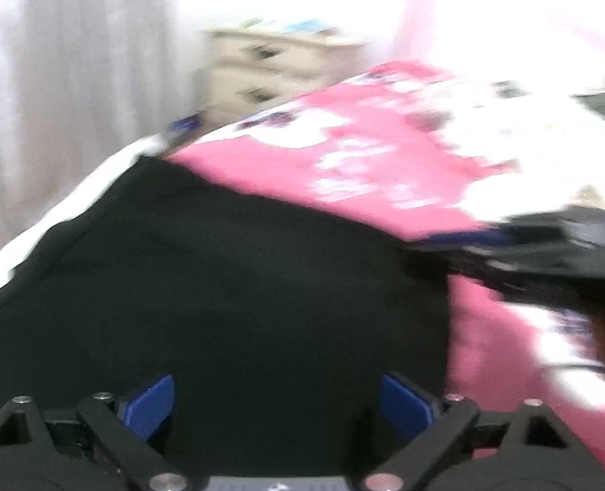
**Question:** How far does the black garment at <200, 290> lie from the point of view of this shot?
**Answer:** 20.6 cm.

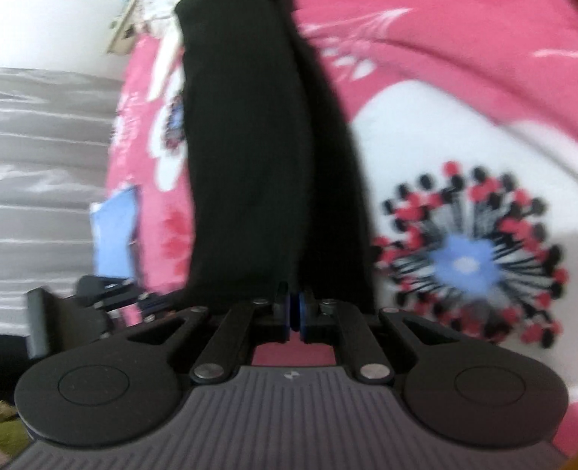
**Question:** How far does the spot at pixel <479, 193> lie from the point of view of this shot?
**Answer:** 13.0 cm.

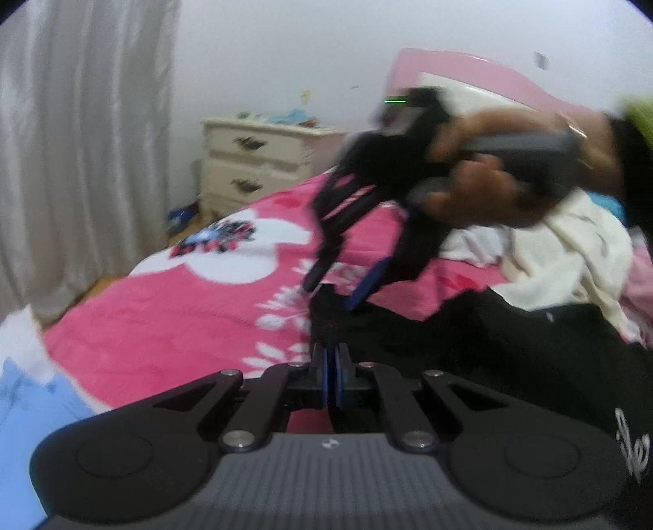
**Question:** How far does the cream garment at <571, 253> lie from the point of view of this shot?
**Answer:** 38.3 cm.

